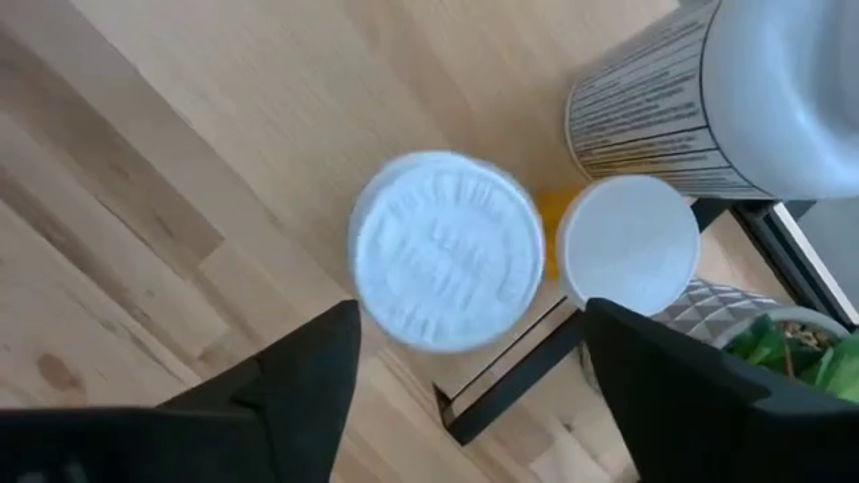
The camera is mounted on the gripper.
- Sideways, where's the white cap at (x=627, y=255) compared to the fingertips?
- right: 4.4 centimeters
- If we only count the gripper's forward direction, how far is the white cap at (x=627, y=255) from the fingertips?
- 1.9 centimeters
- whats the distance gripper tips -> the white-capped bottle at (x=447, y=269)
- 1.9 centimeters
